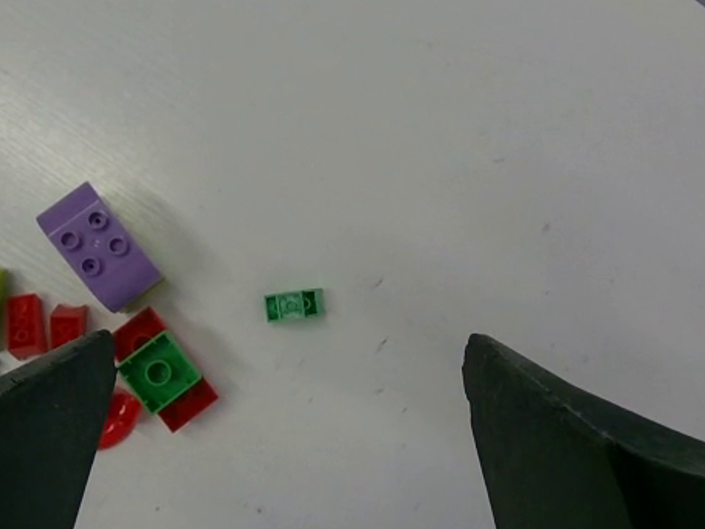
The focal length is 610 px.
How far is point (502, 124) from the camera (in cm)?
39.8
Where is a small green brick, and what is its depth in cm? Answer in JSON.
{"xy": [160, 374], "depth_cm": 32.0}
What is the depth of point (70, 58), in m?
0.356
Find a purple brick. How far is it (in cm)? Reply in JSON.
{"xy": [87, 235], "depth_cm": 29.6}
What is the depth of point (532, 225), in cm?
39.6
